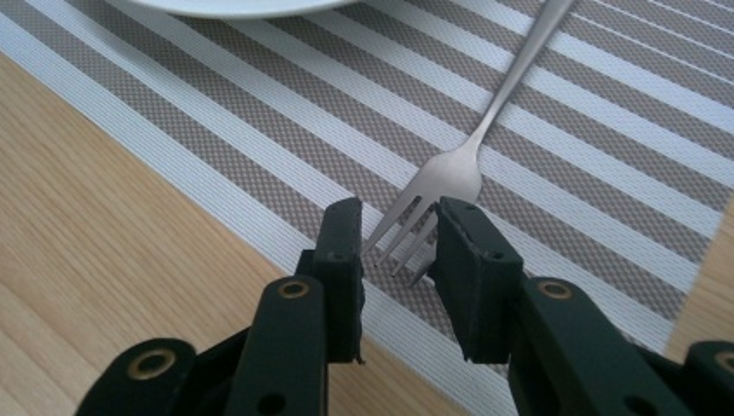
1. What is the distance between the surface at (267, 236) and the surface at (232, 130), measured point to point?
48 mm
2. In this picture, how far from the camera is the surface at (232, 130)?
153 mm
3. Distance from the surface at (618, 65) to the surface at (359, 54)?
109 mm
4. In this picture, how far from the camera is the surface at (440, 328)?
123 mm
